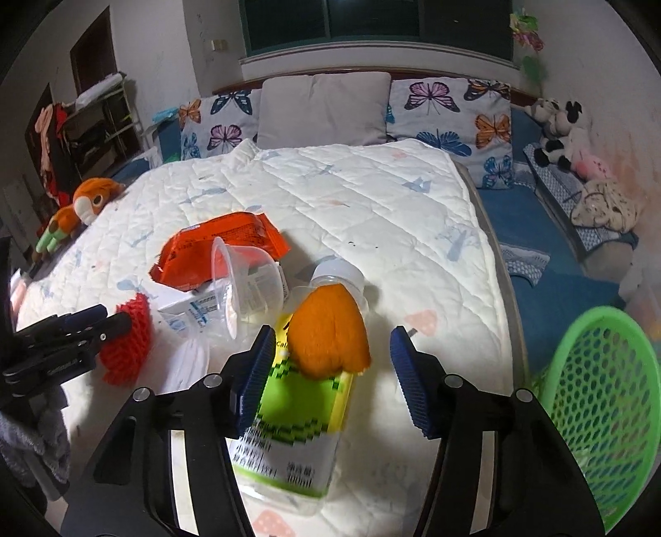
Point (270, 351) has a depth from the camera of 0.108 m.
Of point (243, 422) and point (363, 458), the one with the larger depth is point (363, 458).
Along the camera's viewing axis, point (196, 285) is 0.167 m out.
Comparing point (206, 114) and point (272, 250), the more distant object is point (206, 114).
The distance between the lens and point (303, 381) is 0.121 m.
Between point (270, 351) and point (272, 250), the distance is 0.095 m.
